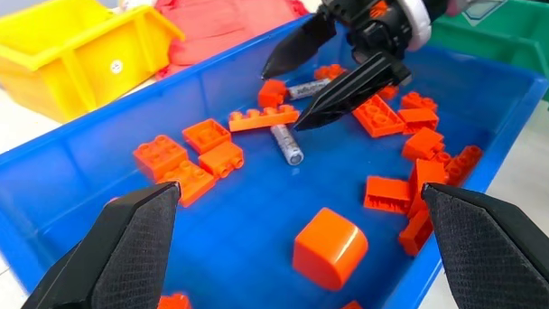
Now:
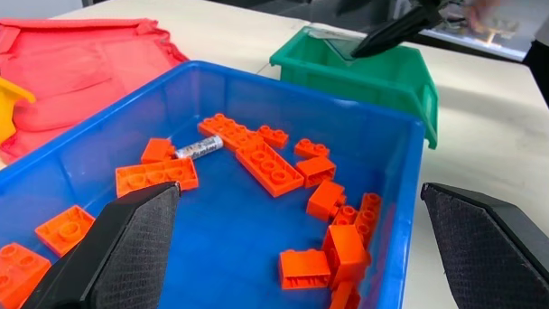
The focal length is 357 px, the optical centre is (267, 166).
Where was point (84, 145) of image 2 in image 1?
[220, 71]
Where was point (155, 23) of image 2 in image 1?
out of view
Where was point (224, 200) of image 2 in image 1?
[327, 133]
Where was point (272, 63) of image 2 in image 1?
hidden
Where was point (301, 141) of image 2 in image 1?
[409, 94]
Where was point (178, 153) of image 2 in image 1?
[293, 91]
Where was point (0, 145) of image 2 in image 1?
[158, 71]
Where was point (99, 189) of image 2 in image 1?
[229, 110]
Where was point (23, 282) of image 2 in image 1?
[169, 160]
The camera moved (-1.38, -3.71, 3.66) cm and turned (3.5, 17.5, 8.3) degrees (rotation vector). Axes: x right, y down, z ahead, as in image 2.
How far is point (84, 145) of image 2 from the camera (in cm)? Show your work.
Same point in image 1: (220, 71)
Lens distortion: small
Corrected for the turn = (220, 71) rotated by (-3.5, -17.5, -8.3) degrees = (89, 103)
Parallax in y = 103 − 145 = -42 px
Pixels from centre = 103 − 166 = -63 px
Depth = (focal length × move down − pixels from centre × move ahead) ÷ parallax = (357 × (-3.71) − (-63) × 3.66) ÷ (-42) = (-1324.47 − (-230.58)) ÷ (-42) = -1093.89 ÷ (-42) = 26.0 cm
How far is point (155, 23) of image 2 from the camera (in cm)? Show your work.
Same point in image 1: out of view, so can't triangulate
Depth by eye ≈ 57.6 cm
